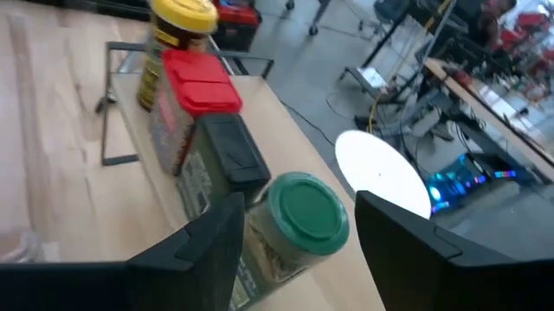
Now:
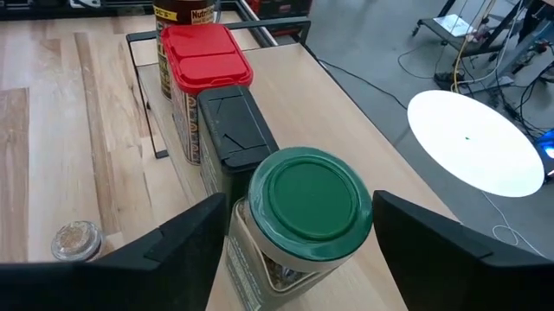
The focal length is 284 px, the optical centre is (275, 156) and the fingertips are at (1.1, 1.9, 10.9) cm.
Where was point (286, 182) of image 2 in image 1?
[292, 197]
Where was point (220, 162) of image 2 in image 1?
[223, 177]
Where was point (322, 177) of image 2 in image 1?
[315, 196]
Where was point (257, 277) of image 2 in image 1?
[257, 272]
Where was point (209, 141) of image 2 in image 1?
[209, 158]
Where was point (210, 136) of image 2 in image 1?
[214, 154]
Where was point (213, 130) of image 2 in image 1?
[217, 149]
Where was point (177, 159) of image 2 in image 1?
[152, 170]
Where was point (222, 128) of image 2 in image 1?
[224, 148]
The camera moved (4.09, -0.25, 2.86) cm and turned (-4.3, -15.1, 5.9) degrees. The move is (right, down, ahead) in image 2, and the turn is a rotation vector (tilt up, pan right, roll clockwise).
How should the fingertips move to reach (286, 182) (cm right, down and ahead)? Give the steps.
In image 1: (292, 197)
Lens distortion: small
With the camera's turn undone = (292, 197) rotated by (4.3, 15.1, -5.9) degrees = (373, 171)
Disparity in x = 373 - 286 = 87 px
Pixels from centre = 373 - 275 = 98 px
Depth = (focal length * move right - pixels from centre * move ahead) / disparity = (284 * 4.09 - 98 * 2.86) / 87 = (1161.56 - 280.28) / 87 = 881.28 / 87 = 10.1 cm
Right of the camera = (x - centre x) * depth / focal length = (286 - 275) * 10.1 / 284 = 0.4 cm
Down from the camera = (y - centre y) * depth / focal length = (182 - 156) * 10.1 / 284 = 0.9 cm
From the fingertips = (right, down, depth) - fingertips = (0.4, 0.9, 10.1) - (1.1, 1.9, 10.9) = (-0.7, -1.0, -0.8) cm
Between the fingers? maybe
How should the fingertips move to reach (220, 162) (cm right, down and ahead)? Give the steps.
In image 1: (223, 177)
Lens distortion: small
With the camera's turn undone = (223, 177) rotated by (4.3, 15.1, -5.9) degrees = (300, 157)
Disparity in x = 300 - 220 = 80 px
Pixels from centre = 300 - 275 = 25 px
Depth = (focal length * move right - pixels from centre * move ahead) / disparity = (284 * 4.09 - 25 * 2.86) / 80 = (1161.56 - 71.5) / 80 = 1090.06 / 80 = 13.6 cm
Right of the camera = (x - centre x) * depth / focal length = (220 - 275) * 13.6 / 284 = -2.6 cm
Down from the camera = (y - centre y) * depth / focal length = (162 - 156) * 13.6 / 284 = 0.3 cm
From the fingertips = (right, down, depth) - fingertips = (-2.6, 0.3, 13.6) - (1.1, 1.9, 10.9) = (-3.7, -1.6, 2.7) cm
Between the fingers? no
